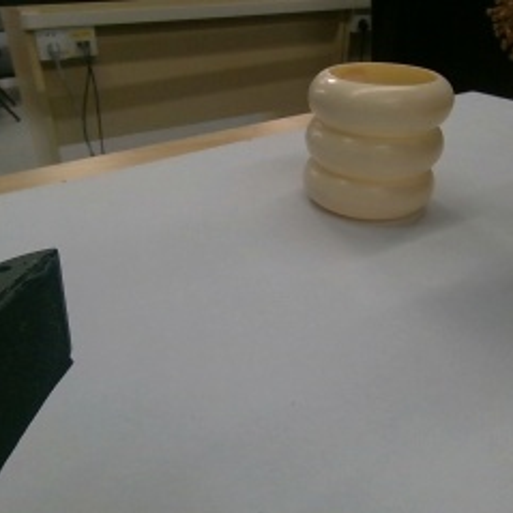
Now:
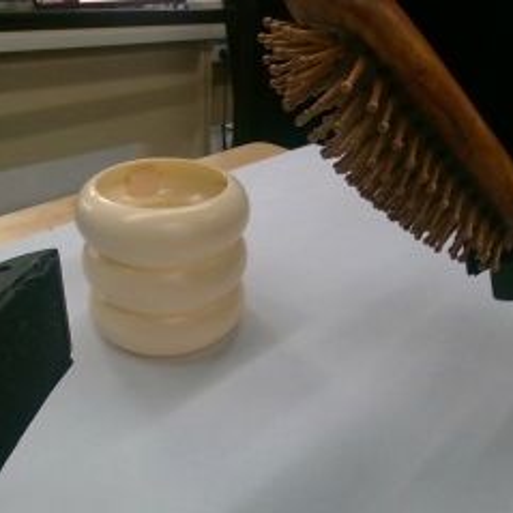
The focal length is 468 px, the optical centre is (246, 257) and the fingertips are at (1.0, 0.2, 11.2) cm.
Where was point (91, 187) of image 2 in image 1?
[322, 74]
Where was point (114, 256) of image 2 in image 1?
[338, 126]
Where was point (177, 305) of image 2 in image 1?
[382, 173]
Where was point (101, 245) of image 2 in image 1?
[329, 117]
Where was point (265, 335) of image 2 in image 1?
[448, 217]
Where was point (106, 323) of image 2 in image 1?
[318, 186]
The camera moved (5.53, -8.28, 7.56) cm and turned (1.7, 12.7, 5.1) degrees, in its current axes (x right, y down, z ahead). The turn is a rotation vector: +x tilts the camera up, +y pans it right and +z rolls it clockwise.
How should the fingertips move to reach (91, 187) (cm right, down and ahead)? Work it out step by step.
Same point in image 1: (322, 74)
Lens distortion: small
Without the rotation = (322, 74) rotated by (-1.7, -12.7, -5.1) degrees = (202, 90)
Shift in x = 202 − 91 = 111 px
Pixels from centre = 202 − 246 = -44 px
Depth = (focal length × move right − pixels from centre × move ahead) ÷ shift = (468 × 5.53 − (-44) × 7.56) ÷ 111 = (2588.04 − (-332.64)) ÷ 111 = 2920.68 ÷ 111 = 26.3 cm
Right of the camera = (x − centre x) × depth ÷ focal length = (91 − 246) × 26.3 ÷ 468 = -8.7 cm
Down from the camera = (y − centre y) × depth ÷ focal length = (187 − 257) × 26.3 ÷ 468 = -3.9 cm
Offset = (right, down, depth) − fingertips = (-8.7, -3.9, 26.3) − (1.0, 0.2, 11.2) = (-9.7, -4.1, 15.1) cm
Is that point where the fingertips would close? no
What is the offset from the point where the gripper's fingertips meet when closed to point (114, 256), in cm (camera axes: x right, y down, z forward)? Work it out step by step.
Same point in image 1: (338, 126)
Lens distortion: small
Without the rotation = (338, 126) rotated by (-1.7, -12.7, -5.1) degrees = (222, 140)
Shift in y = 140 − 256 = -116 px
Pixels from centre = 140 − 257 = -117 px
Depth = (focal length × move down − pixels from centre × move ahead) ÷ shift = (468 × (-8.28) − (-117) × 7.56) ÷ (-116) = (-3875.04 − (-884.52)) ÷ (-116) = -2990.52 ÷ (-116) = 25.8 cm
Right of the camera = (x − centre x) × depth ÷ focal length = (114 − 246) × 25.8 ÷ 468 = -7.3 cm
Down from the camera = (y − centre y) × depth ÷ focal length = (256 − 257) × 25.8 ÷ 468 = -0.1 cm
Offset = (right, down, depth) − fingertips = (-7.3, -0.1, 25.8) − (1.0, 0.2, 11.2) = (-8.3, -0.3, 14.6) cm
Is that point where the fingertips would close? no
